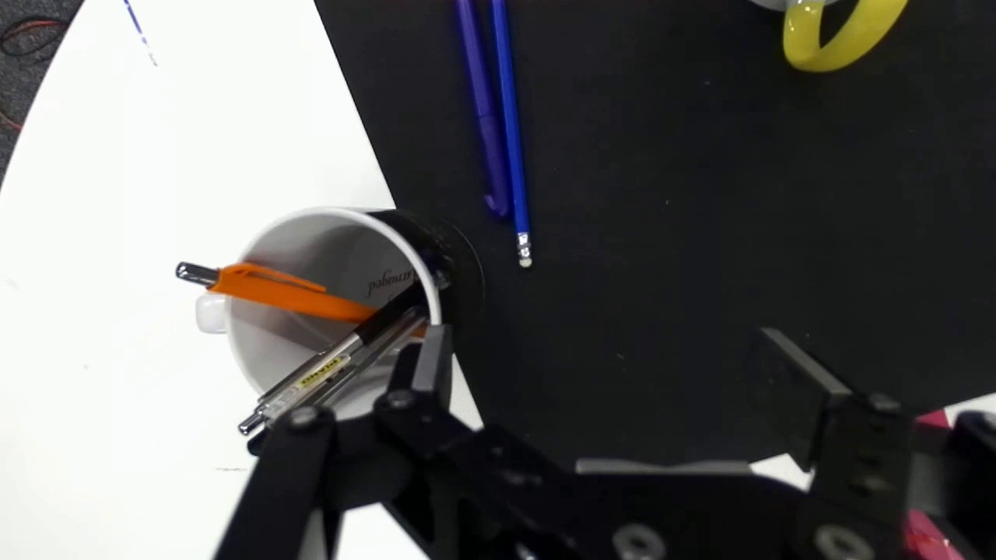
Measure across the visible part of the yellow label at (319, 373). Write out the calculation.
Physical size ≈ 2.3 cm
Edges: (299, 387), (348, 355)
Apparent size = √((348 - 299)² + (387 - 355)²) = 59 px
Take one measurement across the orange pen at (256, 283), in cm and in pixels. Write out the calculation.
Physical size ≈ 8.4 cm
Edges: (178, 264), (374, 312)
Apparent size = √((374 - 178)² + (312 - 264)²) = 202 px
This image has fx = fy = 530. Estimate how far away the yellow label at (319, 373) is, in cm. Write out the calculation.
Distance = focal length · physical size / apparent size = 530 · 2.3 / 59 = 20.7 cm
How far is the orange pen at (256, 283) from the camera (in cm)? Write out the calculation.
Distance = focal length · physical size / apparent size = 530 · 8.4 / 202 = 22.0 cm
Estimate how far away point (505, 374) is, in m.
0.299
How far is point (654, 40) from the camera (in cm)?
26.8
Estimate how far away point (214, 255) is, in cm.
31.7
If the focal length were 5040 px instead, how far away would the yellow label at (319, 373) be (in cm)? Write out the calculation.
Distance = focal length · physical size / apparent size = 5040 · 2.3 / 59 = 196.5 cm
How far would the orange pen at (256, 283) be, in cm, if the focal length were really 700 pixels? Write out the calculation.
Distance = focal length · physical size / apparent size = 700 · 8.4 / 202 = 29.1 cm
